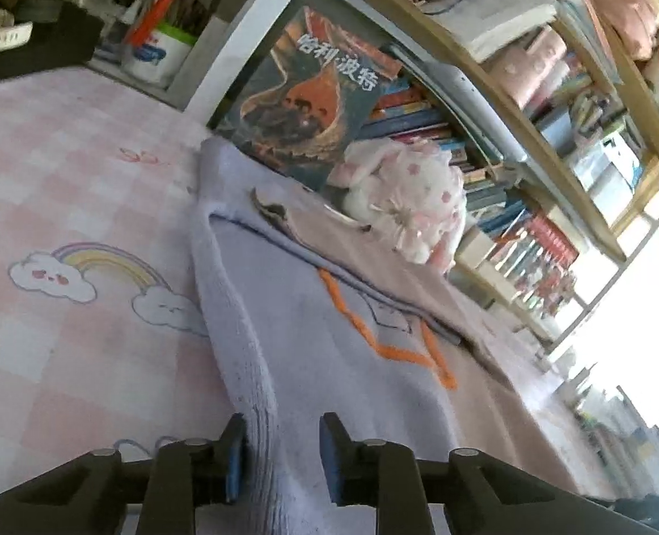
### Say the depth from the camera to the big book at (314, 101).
21.8 in

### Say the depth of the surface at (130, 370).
6.0 in

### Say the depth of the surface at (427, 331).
16.3 in

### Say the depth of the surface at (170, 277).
8.7 in

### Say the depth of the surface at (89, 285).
6.8 in

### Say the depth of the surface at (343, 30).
21.4 in

